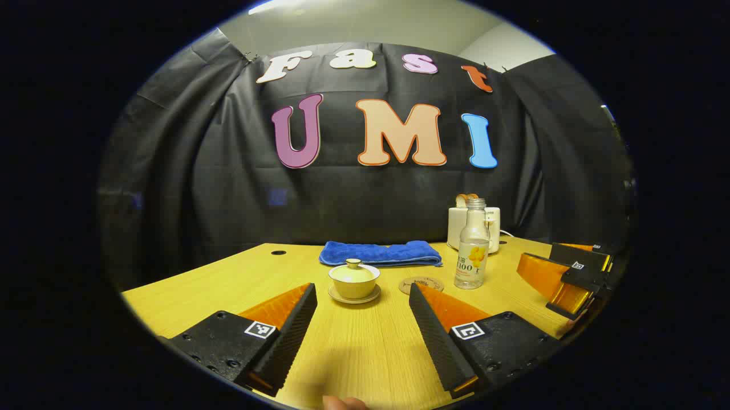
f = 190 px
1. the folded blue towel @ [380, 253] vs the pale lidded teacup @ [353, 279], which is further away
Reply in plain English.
The folded blue towel is deeper.
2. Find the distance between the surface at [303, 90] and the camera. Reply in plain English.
The surface at [303, 90] sits about 62.1cm away.
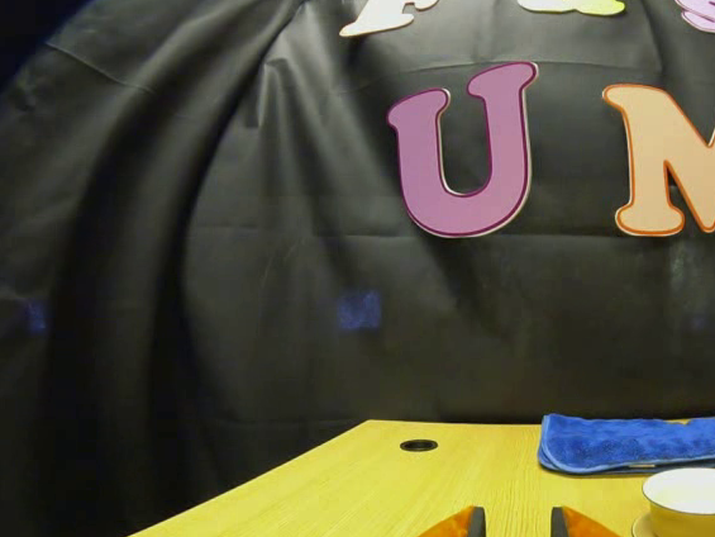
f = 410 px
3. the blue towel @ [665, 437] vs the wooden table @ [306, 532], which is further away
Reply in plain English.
The blue towel is deeper.
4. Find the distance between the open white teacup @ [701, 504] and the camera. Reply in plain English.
The open white teacup @ [701, 504] sits about 14.2cm away.
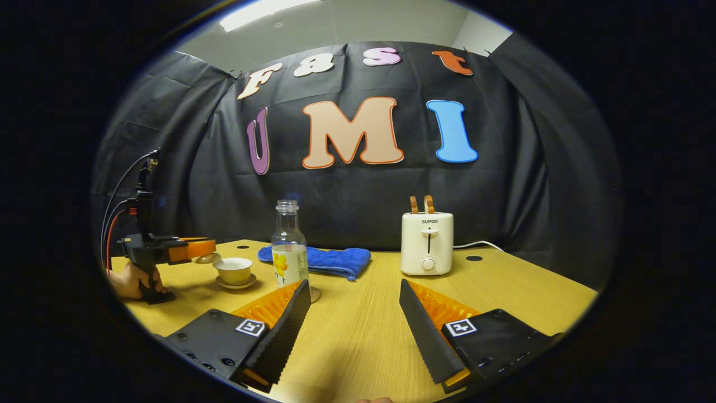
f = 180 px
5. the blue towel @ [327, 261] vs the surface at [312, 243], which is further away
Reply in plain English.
The surface at [312, 243] is deeper.
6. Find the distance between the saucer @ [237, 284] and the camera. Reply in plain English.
The saucer @ [237, 284] sits about 27.5cm away.
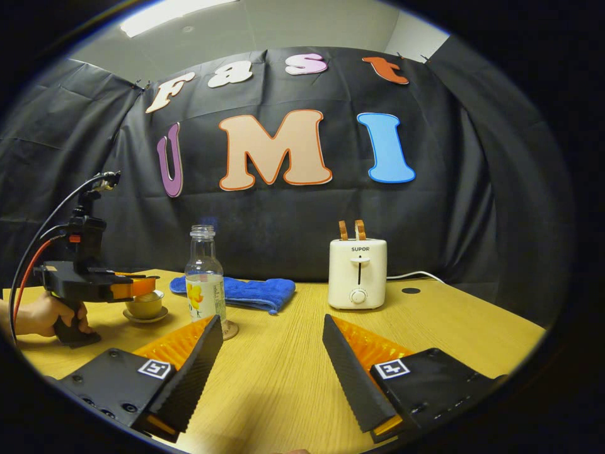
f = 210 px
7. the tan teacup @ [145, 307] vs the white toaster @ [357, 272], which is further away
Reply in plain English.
The white toaster is deeper.
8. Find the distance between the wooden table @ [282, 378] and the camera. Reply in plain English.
The wooden table @ [282, 378] sits about 17.8cm away.
